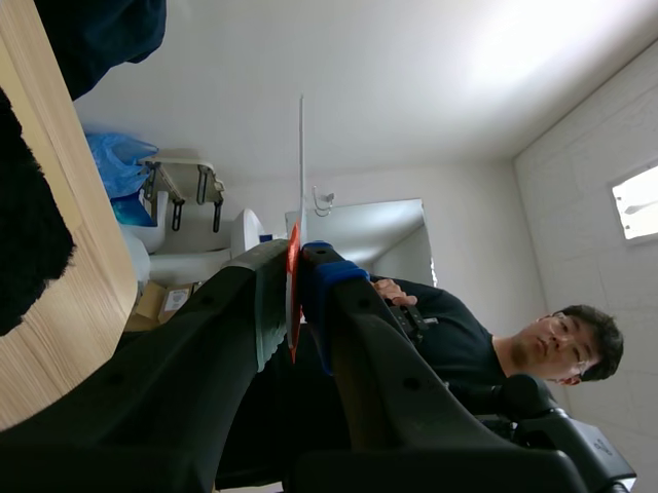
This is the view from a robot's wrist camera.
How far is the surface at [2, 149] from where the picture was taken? 0.17 m
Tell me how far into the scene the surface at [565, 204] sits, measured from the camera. 2.17 m
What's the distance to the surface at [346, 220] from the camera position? 2.74 m
